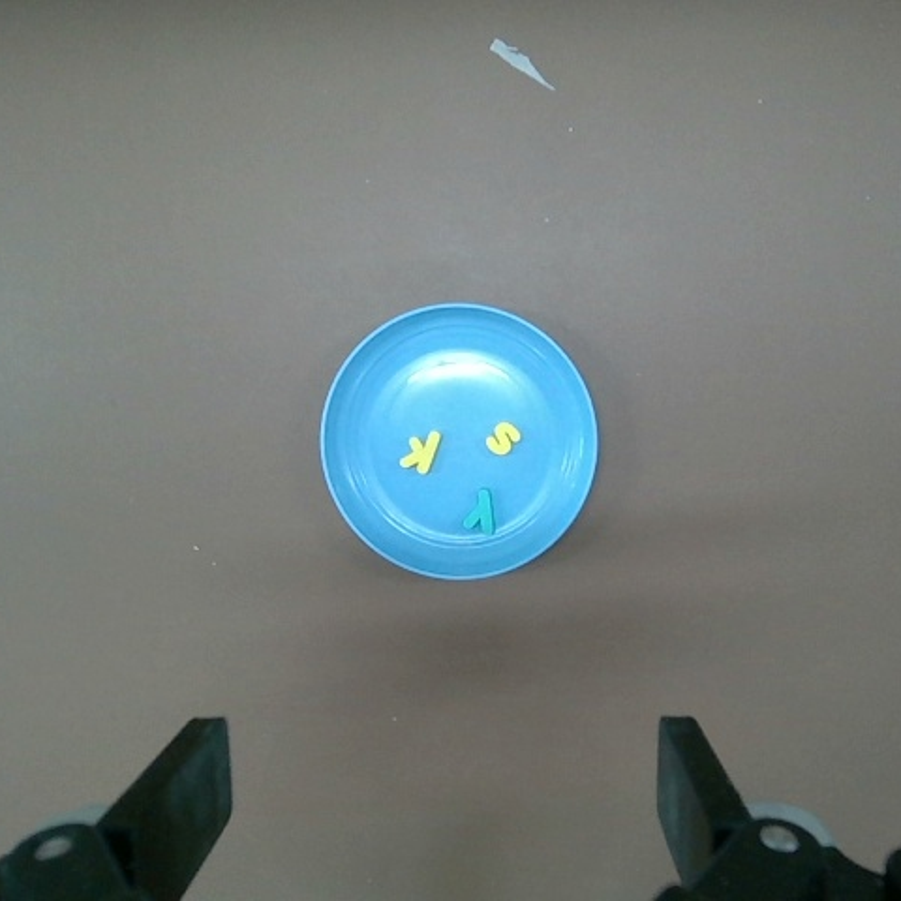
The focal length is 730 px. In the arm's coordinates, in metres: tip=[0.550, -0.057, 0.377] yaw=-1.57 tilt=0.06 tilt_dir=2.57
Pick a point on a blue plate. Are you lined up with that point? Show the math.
Blue plate: at (447, 366)
Spot straight below the gripper: (493, 474)
Offset right in the picture ≈ -0.032 m
Offset up in the picture ≈ 0.079 m
Picture right, in the arm's axes = (cos(yaw), sin(yaw)) = (cos(-1.57), sin(-1.57)) = (0.001, -1.000)
Picture up, in the arm's axes = (-sin(yaw), cos(yaw)) = (1.000, 0.001)
Move = offset right × picture right + offset up × picture up = -0.032 × (0.001, -1.000) + 0.079 × (1.000, 0.001) = (0.079, 0.032) m
Target = tip + move = (0.550, -0.057) + (0.079, 0.032) = (0.629, -0.025) m
Distance to move = √(0.079² + 0.032²) = 0.085 m
Lined up (within 0.02 m)? 0.085 ≥ 0.02, so no
